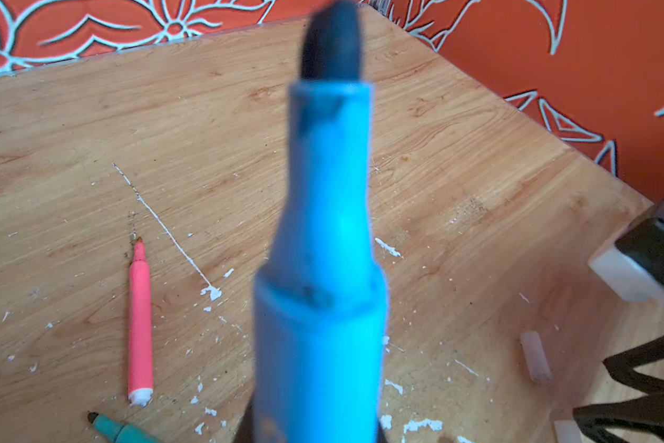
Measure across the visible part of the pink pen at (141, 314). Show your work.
Physical size ≈ 11.8 cm
Opposite edges: (140, 404), (142, 241)
Size in the image = √((142 − 140)² + (404 − 241)²) = 163 px
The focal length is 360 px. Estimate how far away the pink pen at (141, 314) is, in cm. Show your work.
Distance from the camera = focal length × physical size ÷ size in the image = 360 × 11.8 ÷ 163 = 26.1 cm
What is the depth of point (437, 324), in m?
0.316
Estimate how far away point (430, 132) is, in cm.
49.7
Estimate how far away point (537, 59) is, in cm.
60.3
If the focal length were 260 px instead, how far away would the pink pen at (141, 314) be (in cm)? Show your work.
Distance from the camera = focal length × physical size ÷ size in the image = 260 × 11.8 ÷ 163 = 18.8 cm
